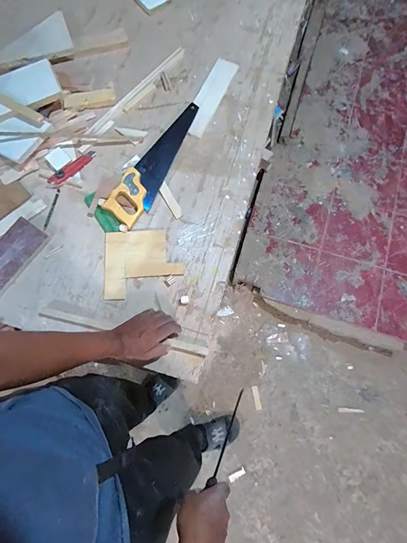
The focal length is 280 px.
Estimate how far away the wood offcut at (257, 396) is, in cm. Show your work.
Edges: (253, 385), (259, 410)
True size across the view ≈ 11.7 cm
Size in the image = √((259 − 253)² + (410 − 385)²) = 26 px
Depth = focal length × true size / size in the image = 280 × 11.7 / 26 = 126.0 cm
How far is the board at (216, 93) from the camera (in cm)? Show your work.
Edges: (229, 61), (189, 134)
True size across the view ≈ 24.9 cm
Size in the image = √((229 − 189)² + (134 − 61)²) = 83 px
Depth = focal length × true size / size in the image = 280 × 24.9 / 83 = 84.0 cm
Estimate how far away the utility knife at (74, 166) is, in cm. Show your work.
Edges: (50, 184), (94, 151)
True size across the view ≈ 15.1 cm
Size in the image = √((94 − 50)² + (184 − 151)²) = 55 px
Depth = focal length × true size / size in the image = 280 × 15.1 / 55 = 76.9 cm
